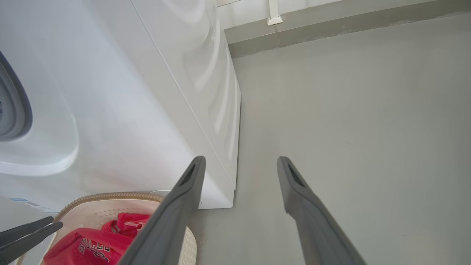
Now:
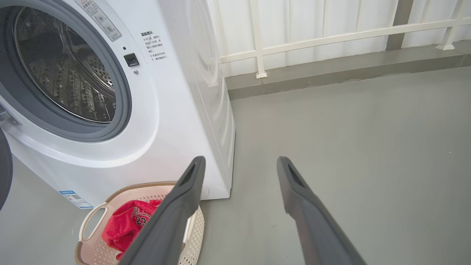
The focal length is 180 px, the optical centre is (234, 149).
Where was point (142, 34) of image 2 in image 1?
out of view
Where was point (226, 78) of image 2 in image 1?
[226, 29]
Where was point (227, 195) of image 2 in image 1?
[228, 204]
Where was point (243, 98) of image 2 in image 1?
[250, 54]
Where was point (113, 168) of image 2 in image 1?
[49, 177]
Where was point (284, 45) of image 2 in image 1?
out of view
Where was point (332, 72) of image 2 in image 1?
[375, 11]
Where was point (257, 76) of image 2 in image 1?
[268, 21]
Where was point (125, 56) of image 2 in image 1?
out of view
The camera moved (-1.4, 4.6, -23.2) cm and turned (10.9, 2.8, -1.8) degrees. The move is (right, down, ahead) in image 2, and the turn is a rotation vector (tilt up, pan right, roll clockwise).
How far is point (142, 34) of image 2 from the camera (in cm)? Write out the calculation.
In image 1: out of view, so can't triangulate
Estimated depth ≈ 31.0 cm
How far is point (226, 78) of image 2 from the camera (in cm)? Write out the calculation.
In image 1: (226, 29)
Lens distortion: small
With the camera's turn undone = (226, 29) rotated by (-10.9, -2.8, 1.8) degrees = (221, 73)
Parallax in x = 221 - 226 = -5 px, too small to triangulate
Estimated depth ≈ 142.1 cm
